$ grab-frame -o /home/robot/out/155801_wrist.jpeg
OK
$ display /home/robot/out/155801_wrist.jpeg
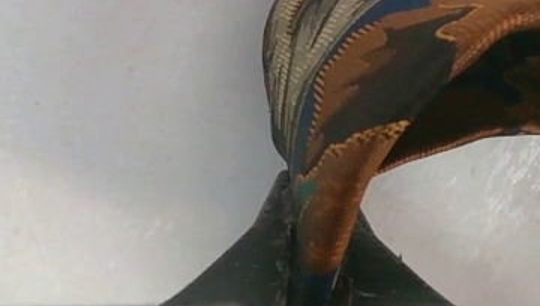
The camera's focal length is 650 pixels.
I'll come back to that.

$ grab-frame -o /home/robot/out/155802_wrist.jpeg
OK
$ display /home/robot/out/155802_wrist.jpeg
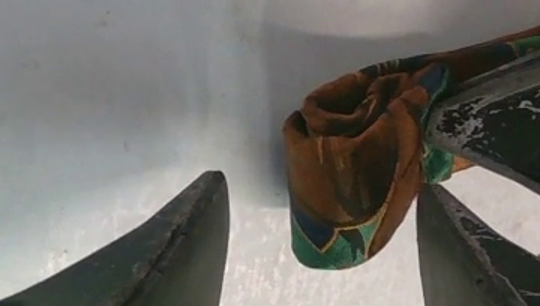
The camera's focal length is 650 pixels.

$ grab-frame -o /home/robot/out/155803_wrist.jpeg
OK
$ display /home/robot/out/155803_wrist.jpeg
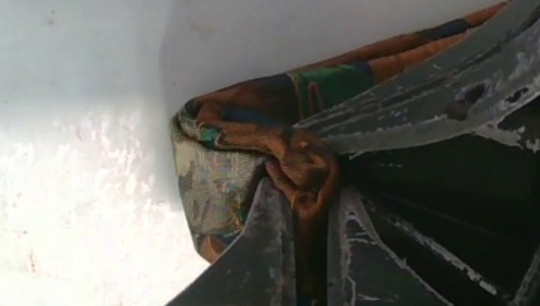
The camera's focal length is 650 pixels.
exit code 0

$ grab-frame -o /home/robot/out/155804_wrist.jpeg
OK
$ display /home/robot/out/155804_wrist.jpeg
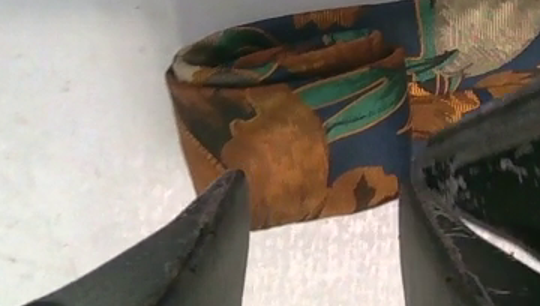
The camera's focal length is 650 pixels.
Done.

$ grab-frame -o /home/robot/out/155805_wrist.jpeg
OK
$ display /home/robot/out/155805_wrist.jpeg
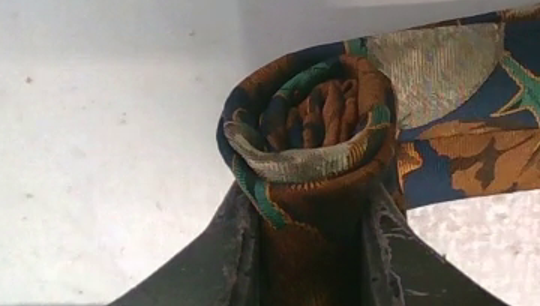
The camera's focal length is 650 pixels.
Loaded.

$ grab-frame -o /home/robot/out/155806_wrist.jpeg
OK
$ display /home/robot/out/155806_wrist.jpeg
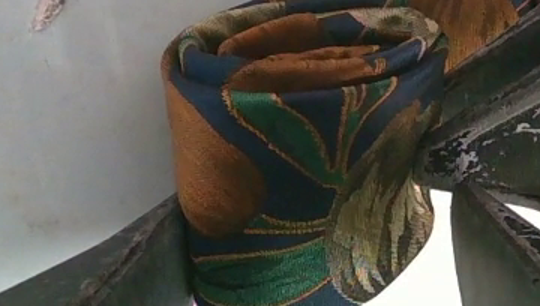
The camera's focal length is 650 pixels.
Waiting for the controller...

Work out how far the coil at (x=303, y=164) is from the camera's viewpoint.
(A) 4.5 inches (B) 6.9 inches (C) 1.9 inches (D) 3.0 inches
A
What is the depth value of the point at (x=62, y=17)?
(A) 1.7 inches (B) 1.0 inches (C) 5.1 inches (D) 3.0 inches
C
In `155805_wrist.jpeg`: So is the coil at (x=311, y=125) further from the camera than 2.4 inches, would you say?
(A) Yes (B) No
A
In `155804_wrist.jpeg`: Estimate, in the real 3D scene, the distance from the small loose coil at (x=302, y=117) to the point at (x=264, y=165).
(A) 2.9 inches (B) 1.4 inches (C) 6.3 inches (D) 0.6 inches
D
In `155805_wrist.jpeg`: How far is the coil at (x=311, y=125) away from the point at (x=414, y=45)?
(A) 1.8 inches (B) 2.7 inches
A
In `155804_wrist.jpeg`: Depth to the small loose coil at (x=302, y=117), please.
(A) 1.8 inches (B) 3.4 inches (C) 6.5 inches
C
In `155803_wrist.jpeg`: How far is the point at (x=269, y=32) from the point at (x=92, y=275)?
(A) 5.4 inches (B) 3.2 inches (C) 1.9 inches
B
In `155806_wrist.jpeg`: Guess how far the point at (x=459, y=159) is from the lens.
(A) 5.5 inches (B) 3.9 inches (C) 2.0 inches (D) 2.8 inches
A
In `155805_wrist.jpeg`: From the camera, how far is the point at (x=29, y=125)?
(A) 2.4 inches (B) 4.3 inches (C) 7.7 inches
C
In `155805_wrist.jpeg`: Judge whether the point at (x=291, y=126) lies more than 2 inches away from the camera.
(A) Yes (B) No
A
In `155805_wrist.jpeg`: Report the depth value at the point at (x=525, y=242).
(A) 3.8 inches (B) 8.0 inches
B
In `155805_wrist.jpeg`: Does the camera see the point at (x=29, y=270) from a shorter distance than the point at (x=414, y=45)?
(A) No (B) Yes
A
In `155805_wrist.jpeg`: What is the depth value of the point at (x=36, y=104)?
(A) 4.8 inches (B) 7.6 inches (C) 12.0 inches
B
